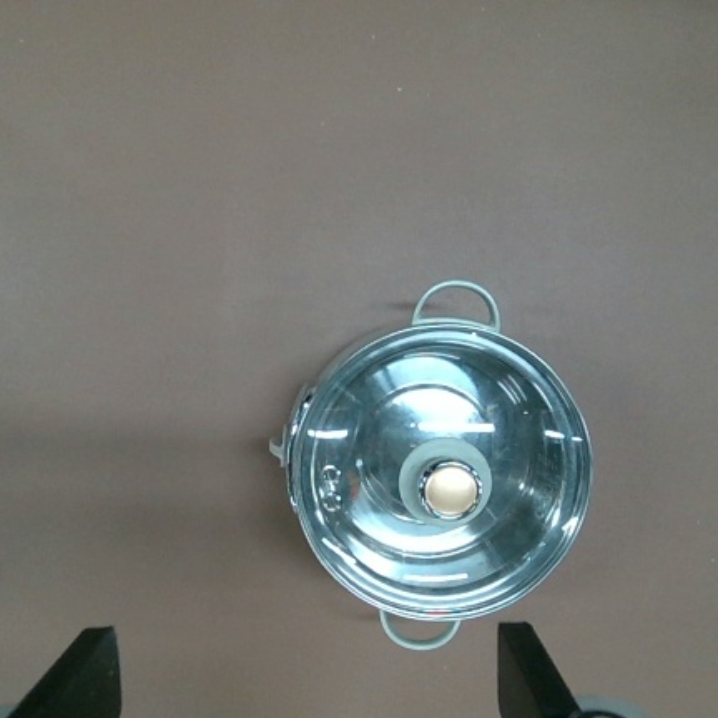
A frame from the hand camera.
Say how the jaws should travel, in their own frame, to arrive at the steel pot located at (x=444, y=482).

Right: 0.081 m, down: 0.034 m, forward: 0.300 m

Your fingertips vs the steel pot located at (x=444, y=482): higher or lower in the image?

Lower

